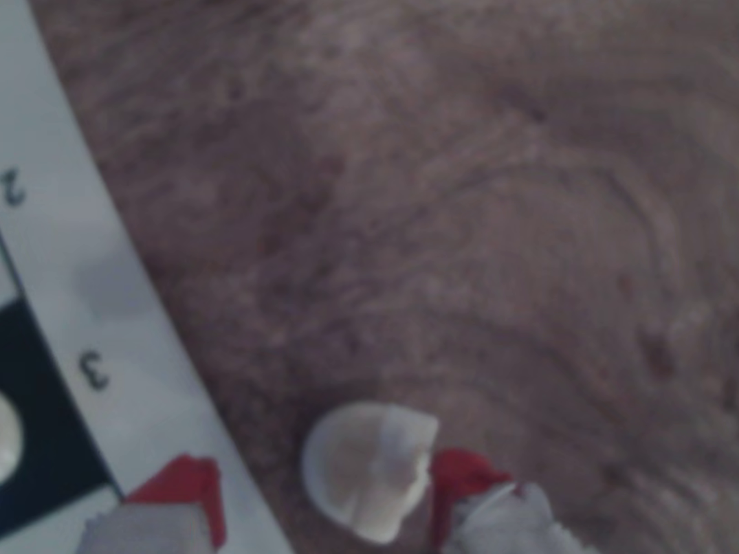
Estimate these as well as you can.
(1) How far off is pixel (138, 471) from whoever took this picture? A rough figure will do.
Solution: Roughly 6 in.
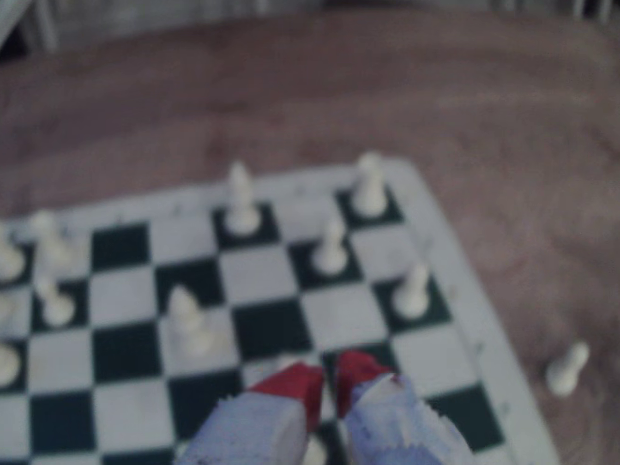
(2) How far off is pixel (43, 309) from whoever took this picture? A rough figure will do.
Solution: Roughly 11 in.
